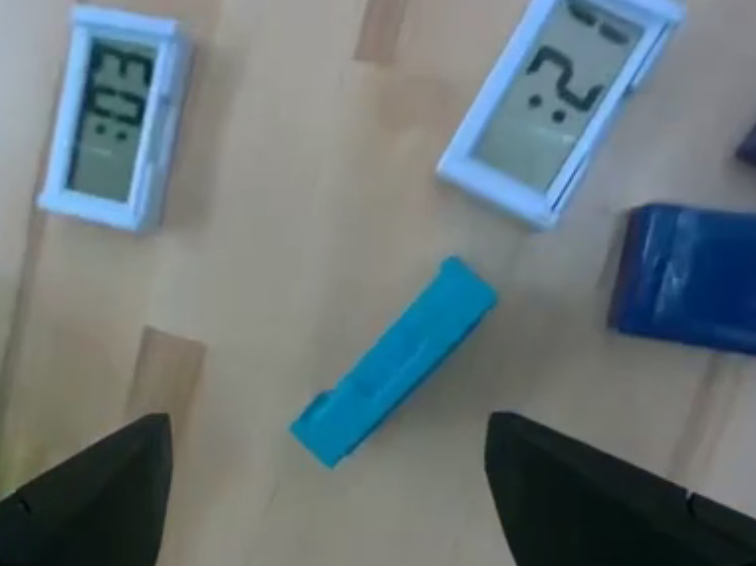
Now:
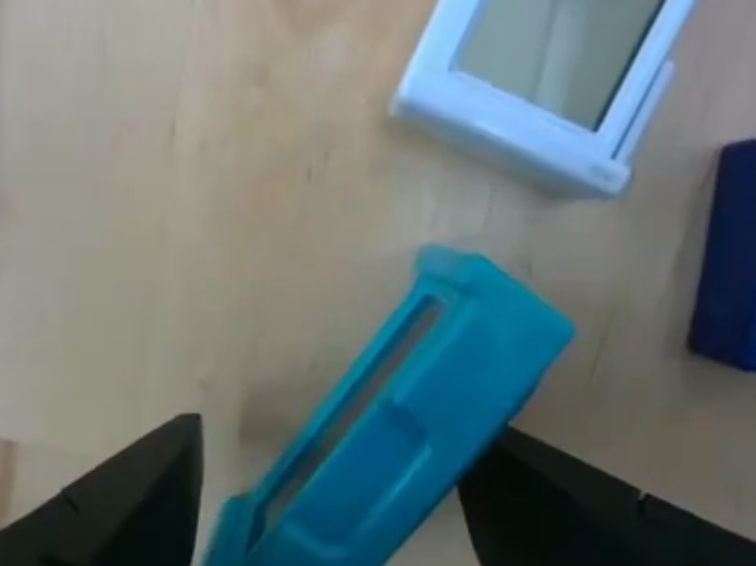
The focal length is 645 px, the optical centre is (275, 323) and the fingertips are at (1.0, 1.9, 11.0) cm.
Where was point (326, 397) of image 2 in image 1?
[384, 333]
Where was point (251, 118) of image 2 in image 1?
[358, 176]
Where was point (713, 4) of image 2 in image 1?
[629, 127]
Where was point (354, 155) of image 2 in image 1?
[414, 201]
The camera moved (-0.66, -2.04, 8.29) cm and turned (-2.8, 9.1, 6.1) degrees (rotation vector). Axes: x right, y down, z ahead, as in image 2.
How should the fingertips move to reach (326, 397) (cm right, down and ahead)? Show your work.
In image 1: (384, 333)
Lens distortion: small
With the camera's turn undone = (384, 333) rotated by (2.8, -9.1, -6.1) degrees = (280, 295)
Disparity in y = 295 − 397 = -102 px
Pixels from centre = 295 − 323 = -28 px
Depth = (focal length × move down − pixels from centre × move ahead) / disparity = (645 × (-2.04) − (-28) × 8.29) / (-102) = (-1315.8 − (-232.12)) / (-102) = -1083.68 / (-102) = 10.6 cm
Right of the camera = (x − centre x) × depth / focal length = (326 − 275) × 10.6 / 645 = 0.8 cm
Down from the camera = (y − centre y) × depth / focal length = (397 − 323) × 10.6 / 645 = 1.2 cm
From the fingertips = (right, down, depth) − fingertips = (0.8, 1.2, 10.6) − (1.0, 1.9, 11.0) = (-0.2, -0.7, -0.4) cm
Between the fingers? yes
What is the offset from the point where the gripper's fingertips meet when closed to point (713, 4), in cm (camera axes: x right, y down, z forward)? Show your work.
In image 1: (629, 127)
Lens distortion: small
With the camera's turn undone = (629, 127) rotated by (2.8, -9.1, -6.1) degrees = (488, 77)
Disparity in x = 488 − 713 = -225 px
Pixels from centre = 488 − 275 = 213 px
Depth = (focal length × move right − pixels from centre × move ahead) / disparity = (645 × (-0.66) − 213 × 8.29) / (-225) = (-425.7 − 1765.77) / (-225) = -2191.47 / (-225) = 9.7 cm
Right of the camera = (x − centre x) × depth / focal length = (713 − 275) × 9.7 / 645 = 6.6 cm
Down from the camera = (y − centre y) × depth / focal length = (4 − 323) × 9.7 / 645 = -4.8 cm
From the fingertips = (right, down, depth) − fingertips = (6.6, -4.8, 9.7) − (1.0, 1.9, 11.0) = (5.6, -6.7, -1.3) cm
Between the fingers? no
